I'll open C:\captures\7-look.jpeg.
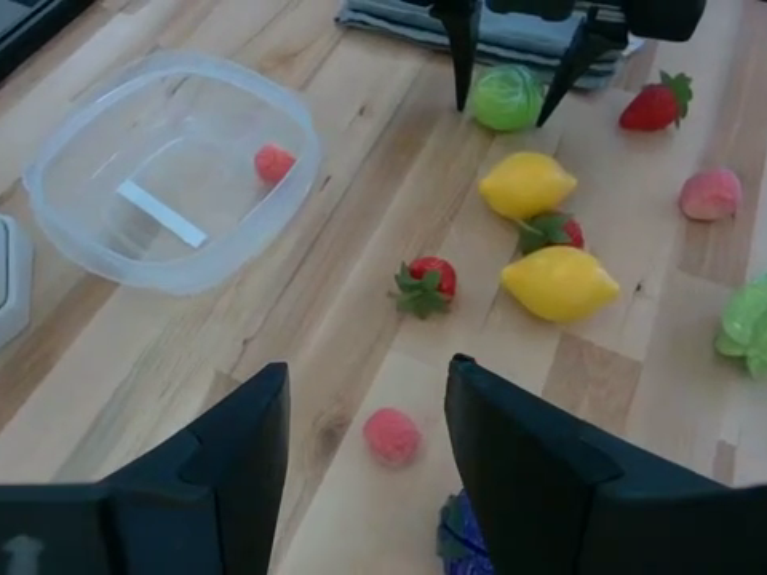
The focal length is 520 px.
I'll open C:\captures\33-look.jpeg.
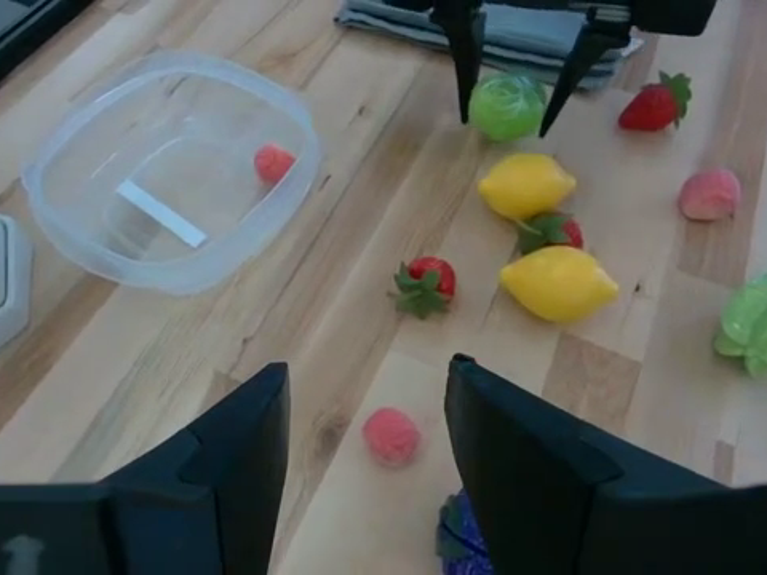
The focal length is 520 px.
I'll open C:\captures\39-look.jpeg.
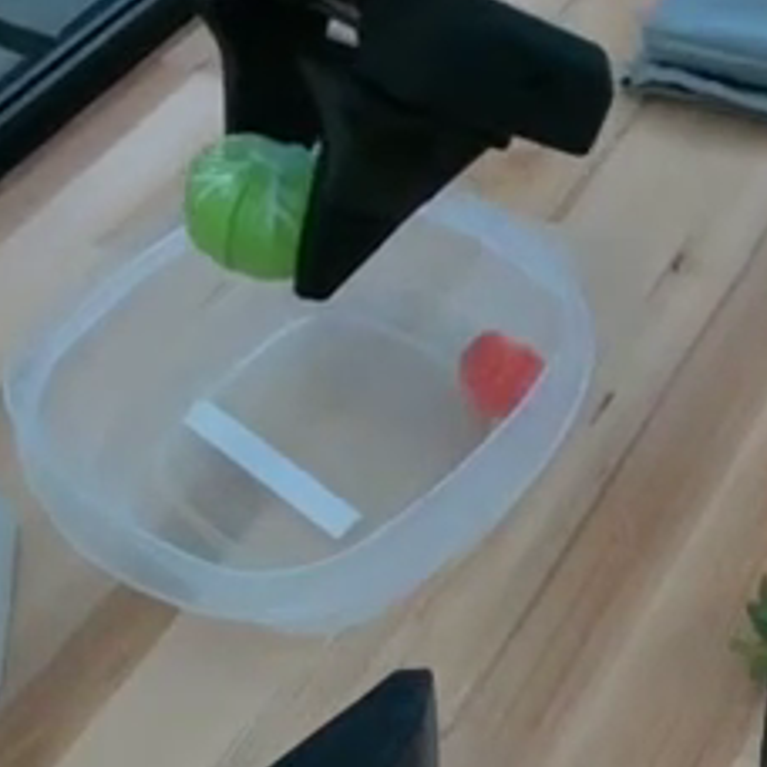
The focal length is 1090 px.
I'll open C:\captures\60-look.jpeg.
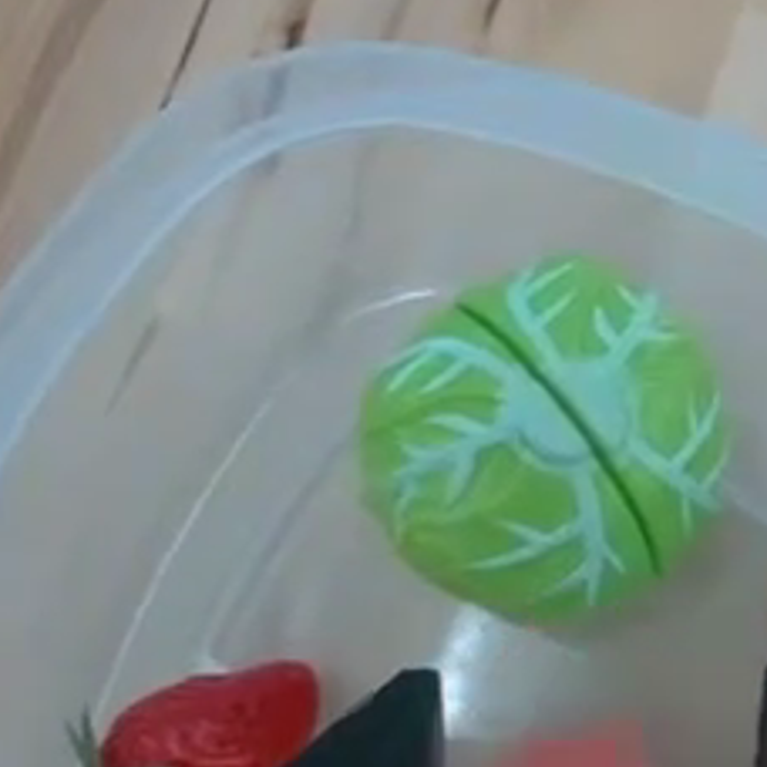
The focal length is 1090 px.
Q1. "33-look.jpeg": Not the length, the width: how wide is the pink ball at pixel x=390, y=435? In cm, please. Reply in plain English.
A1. I'd put it at 3.1 centimeters.

